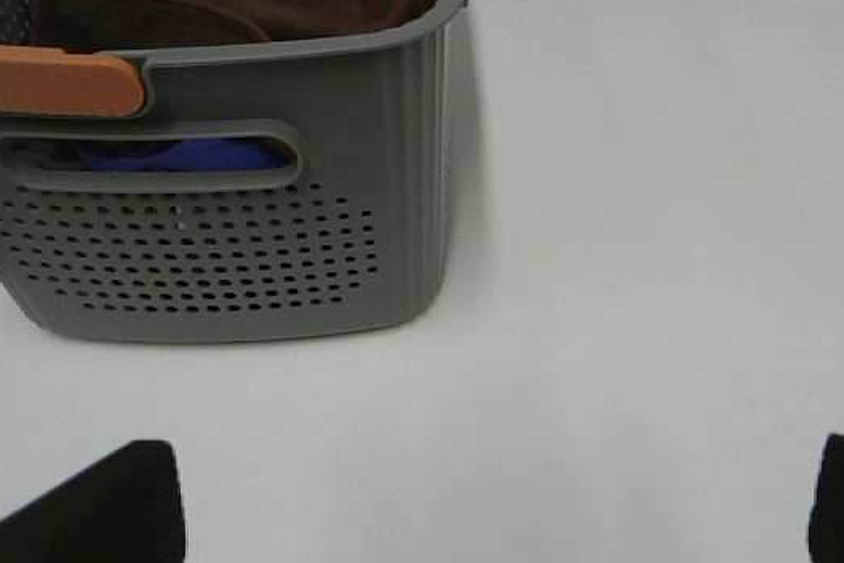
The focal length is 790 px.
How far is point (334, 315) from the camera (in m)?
0.427
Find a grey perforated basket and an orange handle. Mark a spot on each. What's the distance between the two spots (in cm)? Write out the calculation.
Grey perforated basket: at (232, 243), depth ≈ 37.1 cm
Orange handle: at (63, 82), depth ≈ 28.8 cm
Gap in the image plane ≈ 6.3 cm
Depth gap = 37.1 - 28.8 = 8.3 cm
Distance = √(gap in the image plane² + depth gap²) = √(6.3² + 8.3²) = 10.4 cm
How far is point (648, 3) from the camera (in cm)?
70.5
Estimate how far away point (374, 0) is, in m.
0.533
